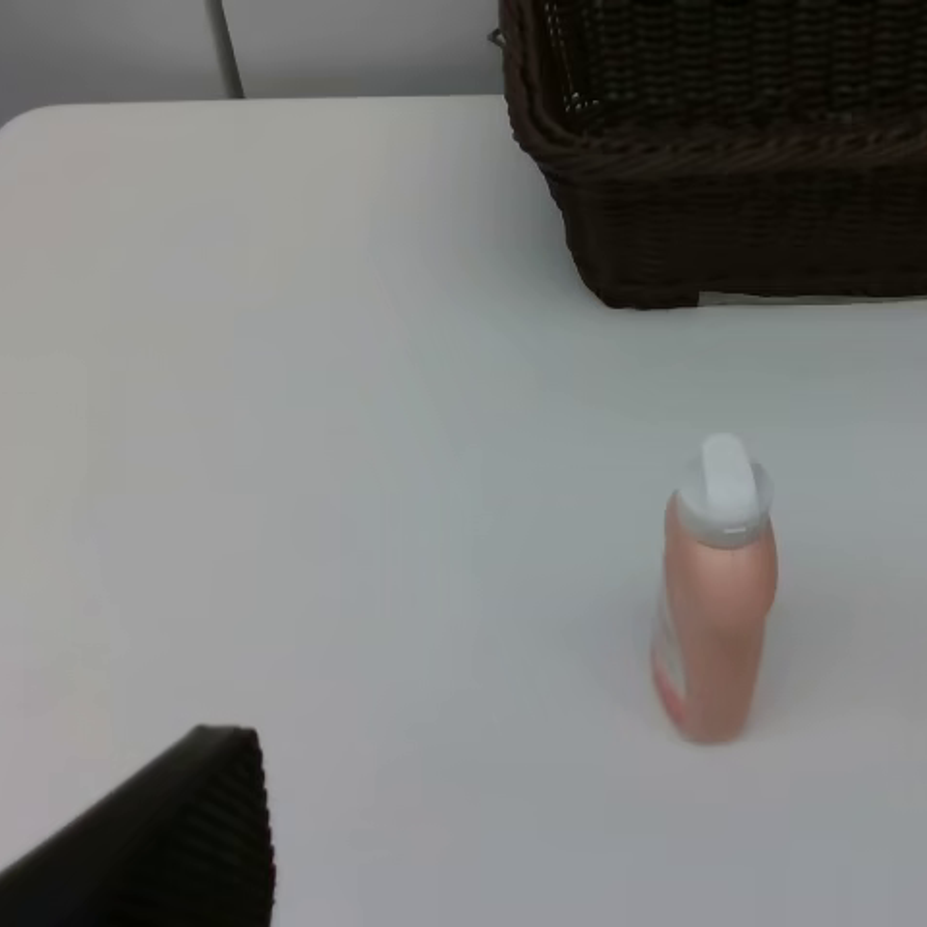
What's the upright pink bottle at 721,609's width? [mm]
35mm
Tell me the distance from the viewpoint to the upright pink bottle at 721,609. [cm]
34.3cm
